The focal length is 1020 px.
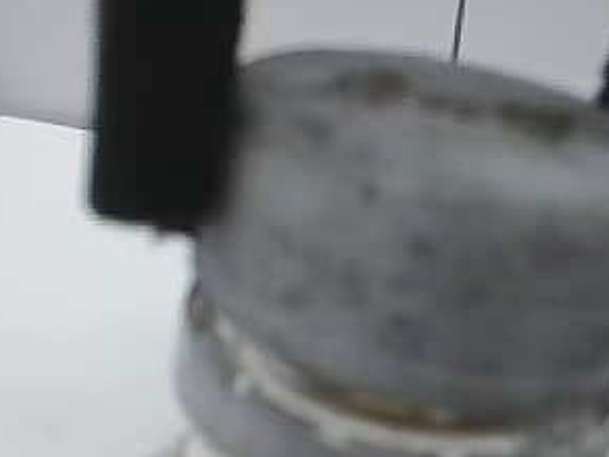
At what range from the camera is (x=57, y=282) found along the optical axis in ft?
1.41

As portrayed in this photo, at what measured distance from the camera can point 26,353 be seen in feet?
1.24

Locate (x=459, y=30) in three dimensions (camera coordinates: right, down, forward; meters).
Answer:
(0.081, -0.104, 0.552)

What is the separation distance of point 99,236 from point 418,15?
211 mm

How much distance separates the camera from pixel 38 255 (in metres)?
0.45

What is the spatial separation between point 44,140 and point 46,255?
0.15 metres

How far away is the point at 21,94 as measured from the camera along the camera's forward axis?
66.0cm

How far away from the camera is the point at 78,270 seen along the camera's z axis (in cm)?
44.3

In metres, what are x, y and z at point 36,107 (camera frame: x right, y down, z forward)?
(-0.172, -0.078, 0.661)

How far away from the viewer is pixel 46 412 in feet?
1.12

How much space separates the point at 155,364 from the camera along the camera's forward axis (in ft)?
1.24

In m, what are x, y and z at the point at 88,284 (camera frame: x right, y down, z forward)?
(-0.092, 0.024, 0.432)

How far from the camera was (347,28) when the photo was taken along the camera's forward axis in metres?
0.57

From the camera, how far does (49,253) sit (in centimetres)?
45.7
